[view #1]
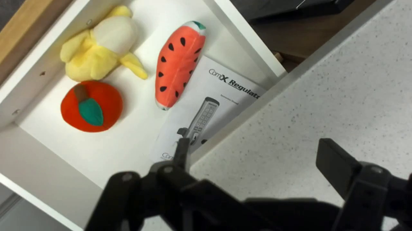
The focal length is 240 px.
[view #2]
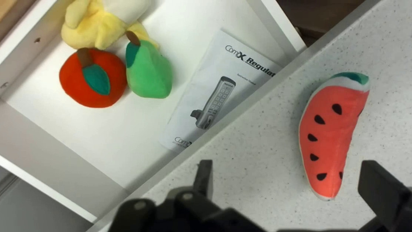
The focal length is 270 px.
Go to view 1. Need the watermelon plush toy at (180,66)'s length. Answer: 5.0 inches.
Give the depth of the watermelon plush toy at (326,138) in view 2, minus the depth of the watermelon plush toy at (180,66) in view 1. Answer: -2.9 inches.
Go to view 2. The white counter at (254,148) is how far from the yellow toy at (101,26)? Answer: 9.2 inches.
